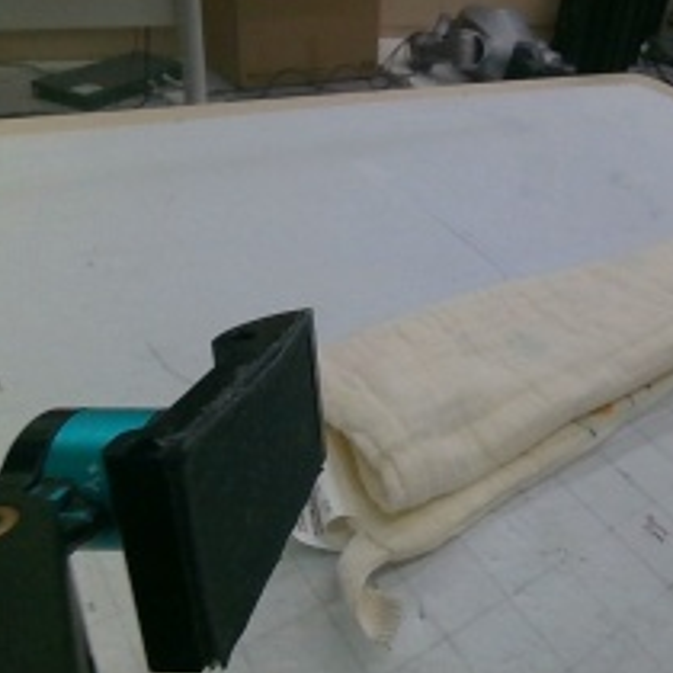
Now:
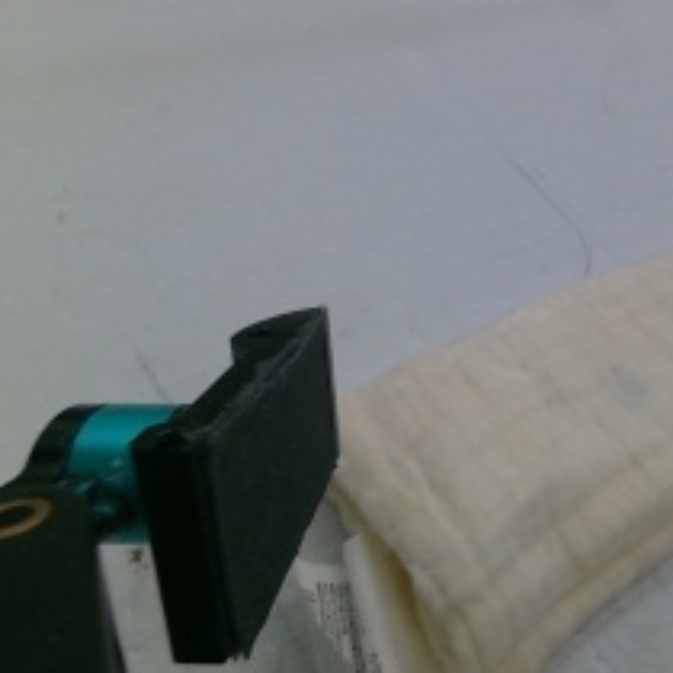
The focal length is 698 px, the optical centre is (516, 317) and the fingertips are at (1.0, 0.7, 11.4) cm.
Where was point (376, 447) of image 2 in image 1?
[331, 372]
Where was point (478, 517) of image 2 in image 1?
[404, 403]
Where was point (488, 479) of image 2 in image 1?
[413, 384]
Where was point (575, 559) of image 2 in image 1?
[485, 448]
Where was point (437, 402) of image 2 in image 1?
[376, 347]
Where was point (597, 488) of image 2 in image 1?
[502, 402]
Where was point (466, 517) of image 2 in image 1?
[395, 403]
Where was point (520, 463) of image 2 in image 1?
[440, 380]
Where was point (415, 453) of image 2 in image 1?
[359, 373]
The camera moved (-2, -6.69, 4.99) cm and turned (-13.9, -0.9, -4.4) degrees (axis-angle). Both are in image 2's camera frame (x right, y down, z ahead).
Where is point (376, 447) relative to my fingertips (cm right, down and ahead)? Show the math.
Match in image 1: (331, 372)
Lens distortion: small
Without the rotation = (331, 372) rotated by (13.9, 0.9, 4.4) degrees = (343, 188)
Parallax in y = 188 - 447 = -259 px
Pixels from centre = 188 - 317 = -129 px
Depth = (focal length * move down - pixels from centre * move ahead) / parallax = (698 * (-6.69) - (-129) * 4.99) / (-259) = (-4669.62 - (-643.71)) / (-259) = -4025.91 / (-259) = 15.5 cm
Right of the camera = (x - centre x) * depth / focal length = (376 - 516) * 15.5 / 698 = -3.1 cm
Down from the camera = (y - centre y) * depth / focal length = (447 - 317) * 15.5 / 698 = 2.9 cm
From the fingertips = (right, down, depth) - fingertips = (-3.1, 2.9, 15.5) - (1.0, 0.7, 11.4) = (-4.1, 2.2, 4.1) cm
Between the fingers? no
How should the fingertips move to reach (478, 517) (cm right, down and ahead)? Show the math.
Match in image 1: (404, 403)
Lens distortion: small
Without the rotation = (404, 403) rotated by (13.9, 0.9, 4.4) degrees = (415, 225)
Parallax in y = 225 - 517 = -292 px
Pixels from centre = 225 - 317 = -92 px
Depth = (focal length * move down - pixels from centre * move ahead) / parallax = (698 * (-6.69) - (-92) * 4.99) / (-292) = (-4669.62 - (-459.08)) / (-292) = -4210.54 / (-292) = 14.4 cm
Right of the camera = (x - centre x) * depth / focal length = (478 - 516) * 14.4 / 698 = -0.8 cm
Down from the camera = (y - centre y) * depth / focal length = (517 - 317) * 14.4 / 698 = 4.1 cm
From the fingertips = (right, down, depth) - fingertips = (-0.8, 4.1, 14.4) - (1.0, 0.7, 11.4) = (-1.8, 3.4, 3.0) cm
Between the fingers? no
